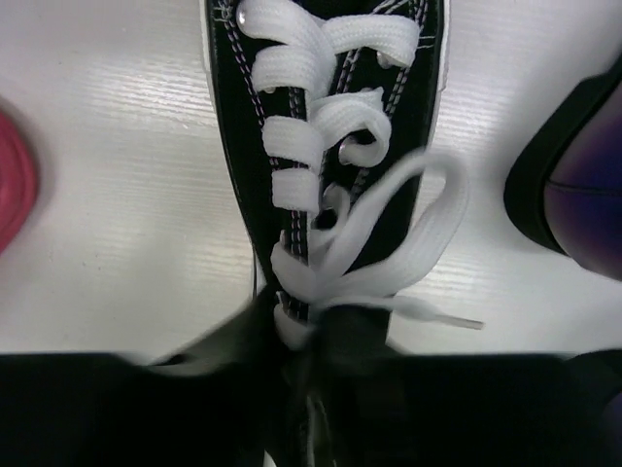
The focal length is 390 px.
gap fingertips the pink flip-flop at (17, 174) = 18 cm.
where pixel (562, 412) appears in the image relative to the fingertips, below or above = Below.
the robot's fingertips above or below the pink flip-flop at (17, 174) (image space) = Below.
